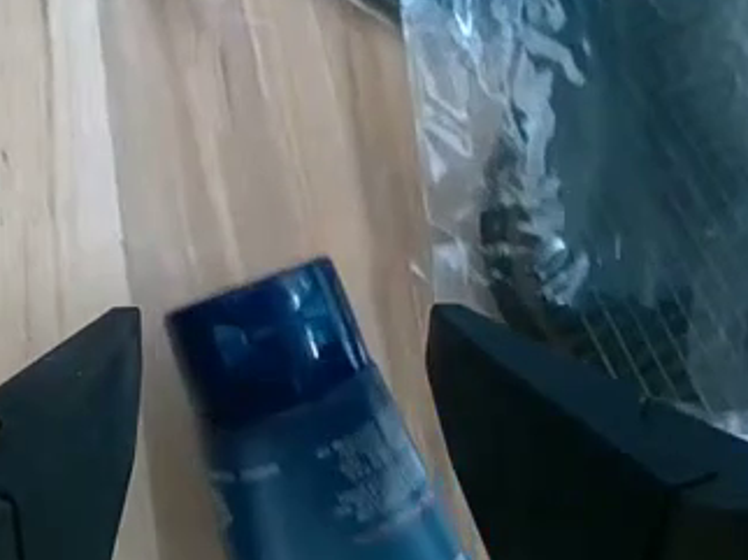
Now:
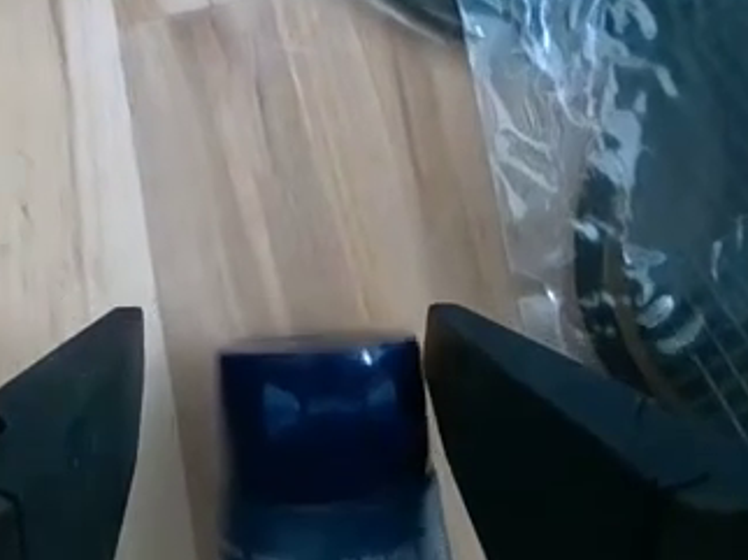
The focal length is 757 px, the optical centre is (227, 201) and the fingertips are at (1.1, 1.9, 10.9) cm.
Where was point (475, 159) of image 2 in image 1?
[405, 124]
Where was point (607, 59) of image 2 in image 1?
[520, 42]
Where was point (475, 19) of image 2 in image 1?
[411, 1]
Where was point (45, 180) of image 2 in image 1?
[24, 129]
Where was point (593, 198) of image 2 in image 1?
[500, 162]
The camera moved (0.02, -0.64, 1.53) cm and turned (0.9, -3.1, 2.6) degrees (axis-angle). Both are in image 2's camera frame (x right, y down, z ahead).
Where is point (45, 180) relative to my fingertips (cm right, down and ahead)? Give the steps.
Match in image 1: (24, 129)
Lens distortion: small
Without the rotation = (24, 129) rotated by (-0.9, 3.1, -2.6) degrees = (65, 150)
Shift in y = 150 − 180 = -30 px
Pixels from centre = 150 − 201 = -51 px
Depth = (focal length × move down − pixels from centre × move ahead) / shift = (757 × (-0.64) − (-51) × 1.53) / (-30) = (-484.48 − (-78.03)) / (-30) = -406.45 / (-30) = 13.5 cm
Right of the camera = (x − centre x) × depth / focal length = (45 − 227) × 13.5 / 757 = -3.2 cm
Down from the camera = (y − centre y) × depth / focal length = (180 − 201) × 13.5 / 757 = -0.4 cm
From the fingertips = (right, down, depth) − fingertips = (-3.2, -0.4, 13.5) − (1.1, 1.9, 10.9) = (-4.3, -2.3, 2.6) cm
Between the fingers? no
